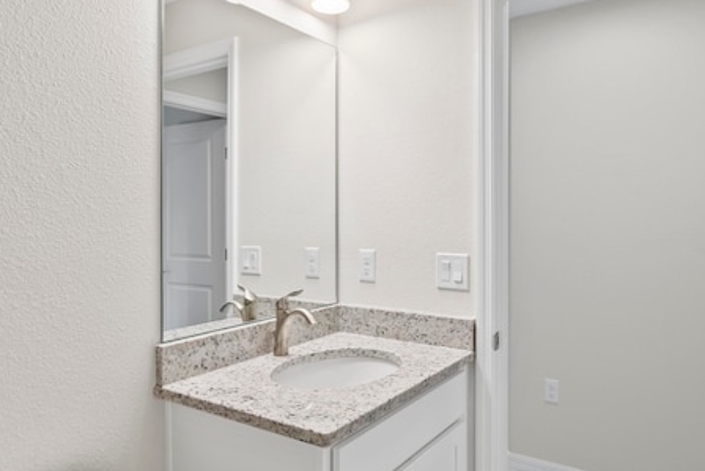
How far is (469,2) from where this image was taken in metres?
1.59

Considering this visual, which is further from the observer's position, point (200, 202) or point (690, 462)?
point (690, 462)

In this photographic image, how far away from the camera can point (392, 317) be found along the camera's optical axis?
178 centimetres

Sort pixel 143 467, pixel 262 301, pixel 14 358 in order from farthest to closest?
pixel 262 301, pixel 143 467, pixel 14 358

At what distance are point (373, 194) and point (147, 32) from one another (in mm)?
861

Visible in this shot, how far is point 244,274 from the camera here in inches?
64.4

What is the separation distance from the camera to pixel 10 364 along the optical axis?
1109 millimetres

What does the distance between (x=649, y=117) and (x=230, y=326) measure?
197 centimetres

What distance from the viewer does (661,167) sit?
6.99 feet

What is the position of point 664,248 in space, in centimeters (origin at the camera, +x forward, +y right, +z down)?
(213, 139, 6)

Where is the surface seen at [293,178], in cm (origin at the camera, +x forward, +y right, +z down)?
(179, -20, -20)

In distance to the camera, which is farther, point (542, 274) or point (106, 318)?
point (542, 274)

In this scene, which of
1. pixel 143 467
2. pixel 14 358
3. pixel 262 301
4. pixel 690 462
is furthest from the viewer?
pixel 690 462

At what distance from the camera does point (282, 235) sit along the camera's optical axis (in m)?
1.77

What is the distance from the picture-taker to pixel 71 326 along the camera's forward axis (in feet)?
3.94

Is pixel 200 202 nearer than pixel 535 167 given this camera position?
Yes

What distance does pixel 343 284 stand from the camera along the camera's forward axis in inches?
75.5

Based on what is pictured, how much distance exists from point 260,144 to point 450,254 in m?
0.72

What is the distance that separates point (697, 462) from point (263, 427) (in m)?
2.00

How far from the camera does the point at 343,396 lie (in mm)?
1253

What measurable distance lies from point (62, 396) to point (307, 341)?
2.49ft

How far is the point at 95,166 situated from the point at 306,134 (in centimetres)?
75

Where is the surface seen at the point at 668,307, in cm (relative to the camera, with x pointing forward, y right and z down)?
(213, 140, 32)
